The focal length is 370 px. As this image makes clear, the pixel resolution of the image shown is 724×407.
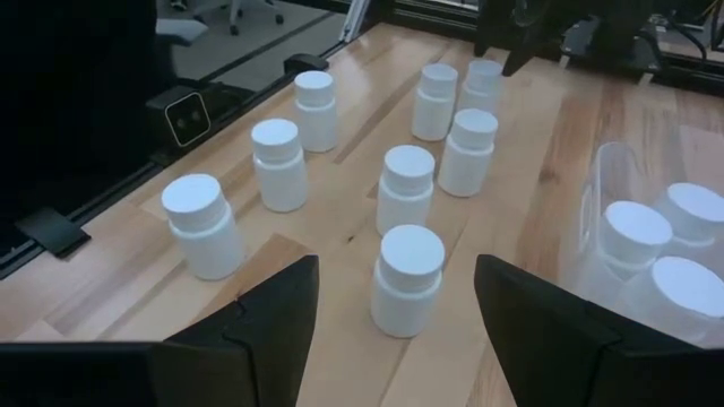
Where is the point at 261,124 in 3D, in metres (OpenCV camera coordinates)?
(-0.076, -0.063, 0.282)

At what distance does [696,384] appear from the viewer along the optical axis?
0.043 meters

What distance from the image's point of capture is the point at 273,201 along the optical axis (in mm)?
307

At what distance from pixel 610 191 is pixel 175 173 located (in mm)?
411

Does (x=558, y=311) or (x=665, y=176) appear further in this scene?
(x=665, y=176)

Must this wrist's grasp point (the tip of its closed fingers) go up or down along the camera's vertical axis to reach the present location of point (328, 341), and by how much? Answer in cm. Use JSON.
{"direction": "down", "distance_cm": 6.8}

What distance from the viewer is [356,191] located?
13.31 inches

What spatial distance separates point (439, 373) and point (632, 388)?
18.9 centimetres

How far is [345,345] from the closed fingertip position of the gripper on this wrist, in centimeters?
14.6

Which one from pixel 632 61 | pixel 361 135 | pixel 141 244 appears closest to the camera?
pixel 141 244

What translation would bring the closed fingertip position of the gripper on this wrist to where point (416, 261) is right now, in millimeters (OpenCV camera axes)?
(19, 10, 87)

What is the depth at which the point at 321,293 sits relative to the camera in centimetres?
26.2

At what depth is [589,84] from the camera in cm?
50.4

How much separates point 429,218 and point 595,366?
0.259m

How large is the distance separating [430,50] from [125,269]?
50.1 centimetres

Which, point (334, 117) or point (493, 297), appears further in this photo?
point (334, 117)

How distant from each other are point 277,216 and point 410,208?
0.381 ft

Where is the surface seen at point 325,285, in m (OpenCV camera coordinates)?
(-0.026, 0.056, 0.267)

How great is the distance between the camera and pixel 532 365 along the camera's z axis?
3.03 inches

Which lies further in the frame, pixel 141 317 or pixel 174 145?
pixel 174 145

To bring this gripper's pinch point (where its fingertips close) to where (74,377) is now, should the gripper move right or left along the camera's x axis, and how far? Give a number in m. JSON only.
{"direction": "left", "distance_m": 0.039}

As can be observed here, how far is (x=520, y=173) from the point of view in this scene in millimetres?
362

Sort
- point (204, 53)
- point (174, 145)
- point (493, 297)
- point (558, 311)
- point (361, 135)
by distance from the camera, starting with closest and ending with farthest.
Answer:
point (558, 311) < point (493, 297) < point (174, 145) < point (361, 135) < point (204, 53)

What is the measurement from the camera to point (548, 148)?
0.395 m

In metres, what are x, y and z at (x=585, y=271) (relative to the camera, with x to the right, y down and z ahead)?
(0.137, 0.040, 0.225)

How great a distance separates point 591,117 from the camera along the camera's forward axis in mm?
443

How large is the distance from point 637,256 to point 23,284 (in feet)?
1.316
